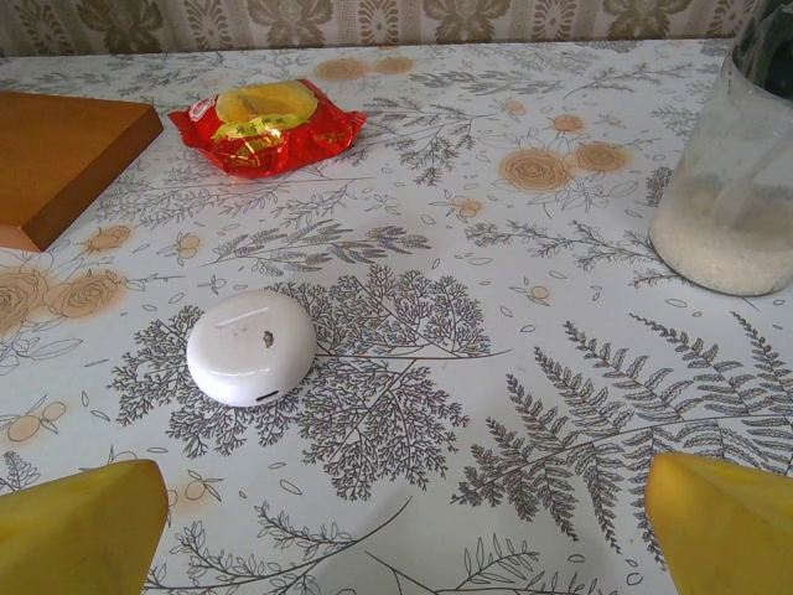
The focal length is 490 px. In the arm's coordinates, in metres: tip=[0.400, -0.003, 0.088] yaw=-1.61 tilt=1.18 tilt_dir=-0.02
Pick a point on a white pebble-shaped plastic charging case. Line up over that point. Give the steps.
White pebble-shaped plastic charging case: pixel (252, 346)
Where the gripper would land: (414, 574)
Gap right in the picture ≈ -0.058 m
Gap up in the picture ≈ 0.072 m
Picture right, in the arm's axes = (cos(yaw), sin(yaw)) = (cos(-1.61), sin(-1.61)) = (-0.039, -0.999)
Picture up, in the arm's axes = (-sin(yaw), cos(yaw)) = (0.999, -0.039)
Move = gap right · picture right + gap up · picture up = -0.058 · (-0.039, -0.999) + 0.072 · (0.999, -0.039) = (0.074, 0.055) m
Goal = tip + move = (0.400, -0.003) + (0.074, 0.055) = (0.474, 0.052) m
Length of the move = √(0.074² + 0.055²) = 0.092 m
Lined up to begin with (within 0.02 m)? 0.092 ≥ 0.02, so no
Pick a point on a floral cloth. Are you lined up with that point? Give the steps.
Floral cloth: pixel (513, 350)
Where the gripper would land: (414, 574)
Gap right in the picture ≈ 0.043 m
Gap up in the picture ≈ 0.081 m
Picture right, in the arm's axes = (cos(yaw), sin(yaw)) = (cos(-1.61), sin(-1.61)) = (-0.039, -0.999)
Picture up, in the arm's axes = (-sin(yaw), cos(yaw)) = (0.999, -0.039)
Move = gap right · picture right + gap up · picture up = 0.043 · (-0.039, -0.999) + 0.081 · (0.999, -0.039) = (0.079, -0.046) m
Goal = tip + move = (0.400, -0.003) + (0.079, -0.046) = (0.479, -0.049) m
Length of the move = √(0.079² + (-0.046)²) = 0.091 m
Lined up (within 0.02 m)? 0.091 ≥ 0.02, so no
